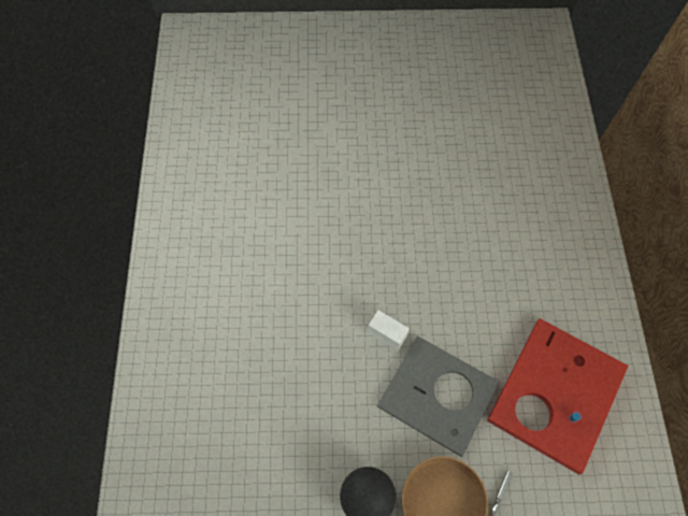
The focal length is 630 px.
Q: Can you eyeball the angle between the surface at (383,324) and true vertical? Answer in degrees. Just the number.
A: 90
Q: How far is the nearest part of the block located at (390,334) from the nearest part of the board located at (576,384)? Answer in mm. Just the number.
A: 142
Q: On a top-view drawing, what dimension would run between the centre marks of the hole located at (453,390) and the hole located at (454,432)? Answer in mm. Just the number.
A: 53
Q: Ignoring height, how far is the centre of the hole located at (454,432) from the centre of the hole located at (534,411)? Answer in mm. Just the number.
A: 105
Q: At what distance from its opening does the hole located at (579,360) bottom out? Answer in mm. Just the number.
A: 9
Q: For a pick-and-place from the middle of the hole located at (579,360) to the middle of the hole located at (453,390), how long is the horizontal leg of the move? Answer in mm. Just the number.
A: 170
